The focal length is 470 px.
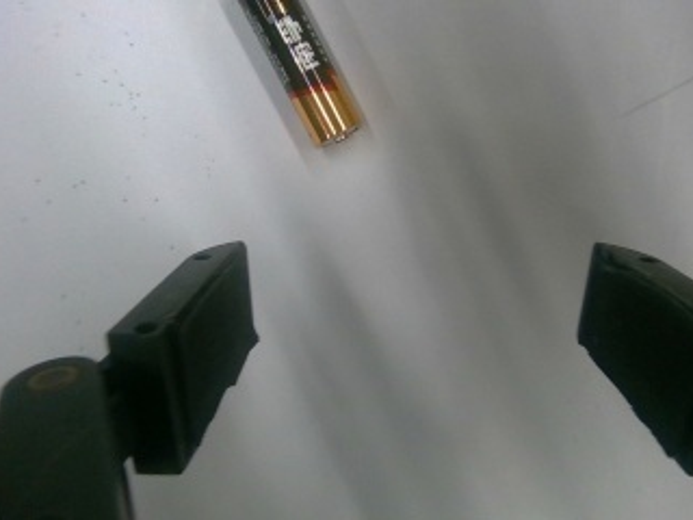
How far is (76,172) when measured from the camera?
0.131 m

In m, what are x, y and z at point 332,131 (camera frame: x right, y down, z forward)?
(-0.003, -0.033, 0.120)

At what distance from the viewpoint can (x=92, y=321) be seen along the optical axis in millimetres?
135

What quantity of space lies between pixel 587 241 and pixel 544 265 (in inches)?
0.62

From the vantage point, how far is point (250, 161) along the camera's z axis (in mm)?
133

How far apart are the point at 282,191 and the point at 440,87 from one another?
5.4cm

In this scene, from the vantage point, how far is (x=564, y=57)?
0.440 ft

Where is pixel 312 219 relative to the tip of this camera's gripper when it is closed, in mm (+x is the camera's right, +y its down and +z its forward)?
(-26, -18, 24)

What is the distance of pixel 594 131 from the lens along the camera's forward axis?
137 millimetres

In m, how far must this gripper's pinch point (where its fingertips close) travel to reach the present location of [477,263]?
0.037

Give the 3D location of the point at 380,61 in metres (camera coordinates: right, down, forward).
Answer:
(0.010, -0.056, 0.132)

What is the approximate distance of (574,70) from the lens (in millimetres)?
135

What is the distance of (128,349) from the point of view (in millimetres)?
68

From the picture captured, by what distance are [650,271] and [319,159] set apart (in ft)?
0.288

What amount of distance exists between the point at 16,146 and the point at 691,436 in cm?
16.2

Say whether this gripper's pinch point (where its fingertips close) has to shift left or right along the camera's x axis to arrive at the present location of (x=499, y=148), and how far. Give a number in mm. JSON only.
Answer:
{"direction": "right", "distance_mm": 29}

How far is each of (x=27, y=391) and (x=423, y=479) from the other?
0.385 ft

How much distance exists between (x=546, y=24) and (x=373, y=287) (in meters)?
0.092

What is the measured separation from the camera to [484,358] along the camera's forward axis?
0.469 ft

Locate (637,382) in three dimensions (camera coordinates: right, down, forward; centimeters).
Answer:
(5.0, 2.1, 7.7)

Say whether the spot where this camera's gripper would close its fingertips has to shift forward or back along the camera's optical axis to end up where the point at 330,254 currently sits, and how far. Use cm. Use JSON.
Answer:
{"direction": "forward", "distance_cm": 2.5}

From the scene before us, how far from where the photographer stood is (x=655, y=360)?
0.072 metres
